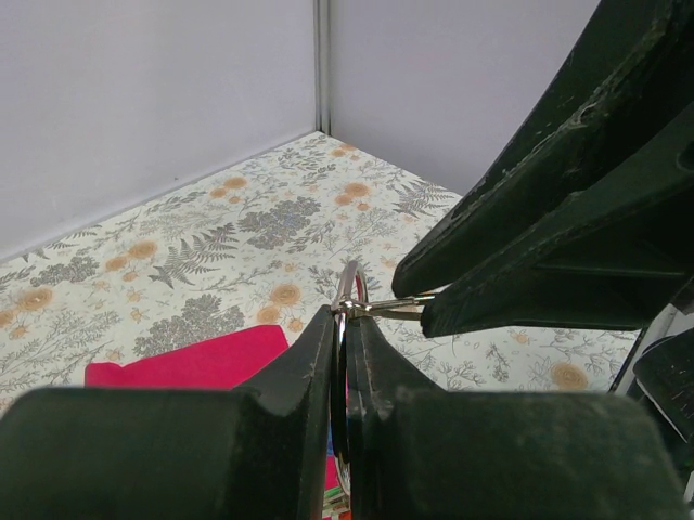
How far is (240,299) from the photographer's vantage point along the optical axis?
0.553 metres

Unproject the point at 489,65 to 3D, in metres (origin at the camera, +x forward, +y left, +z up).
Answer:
(0.658, -0.220, 0.315)

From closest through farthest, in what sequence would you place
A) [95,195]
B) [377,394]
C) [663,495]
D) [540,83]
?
[663,495] → [377,394] → [540,83] → [95,195]

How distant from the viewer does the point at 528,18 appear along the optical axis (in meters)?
0.591

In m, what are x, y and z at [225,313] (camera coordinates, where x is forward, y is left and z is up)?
(0.534, 0.158, -0.061)

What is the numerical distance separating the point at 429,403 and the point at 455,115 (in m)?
0.776

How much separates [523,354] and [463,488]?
0.517 metres

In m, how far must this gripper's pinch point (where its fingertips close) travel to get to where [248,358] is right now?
0.344

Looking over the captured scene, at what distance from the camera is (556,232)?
11.0 cm

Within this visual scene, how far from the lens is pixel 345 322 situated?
12.6 cm

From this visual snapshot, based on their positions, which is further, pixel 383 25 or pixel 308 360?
pixel 383 25

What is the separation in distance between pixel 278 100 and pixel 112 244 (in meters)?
0.430

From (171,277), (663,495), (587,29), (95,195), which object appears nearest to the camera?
(663,495)

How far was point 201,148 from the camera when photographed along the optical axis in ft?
2.544

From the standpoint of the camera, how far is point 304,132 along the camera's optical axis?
93.1 centimetres

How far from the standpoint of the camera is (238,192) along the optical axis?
2.430 feet

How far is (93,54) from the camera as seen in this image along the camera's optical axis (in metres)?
0.580

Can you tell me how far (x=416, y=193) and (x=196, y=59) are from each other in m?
0.433

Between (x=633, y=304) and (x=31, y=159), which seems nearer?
(x=633, y=304)

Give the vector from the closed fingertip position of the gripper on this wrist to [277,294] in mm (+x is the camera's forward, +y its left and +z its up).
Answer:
(412, 93, -19)

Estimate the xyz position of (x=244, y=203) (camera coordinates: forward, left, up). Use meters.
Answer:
(0.718, 0.179, 0.107)

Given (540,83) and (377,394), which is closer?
(377,394)

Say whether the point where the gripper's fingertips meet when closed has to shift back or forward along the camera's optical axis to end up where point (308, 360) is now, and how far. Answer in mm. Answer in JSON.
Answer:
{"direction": "back", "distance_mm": 55}

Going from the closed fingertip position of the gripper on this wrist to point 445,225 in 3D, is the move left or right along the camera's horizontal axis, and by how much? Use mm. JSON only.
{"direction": "right", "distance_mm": 33}

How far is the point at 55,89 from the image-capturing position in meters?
0.568

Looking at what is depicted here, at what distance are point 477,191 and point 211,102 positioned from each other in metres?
0.731

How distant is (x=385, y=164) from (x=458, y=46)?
243 mm
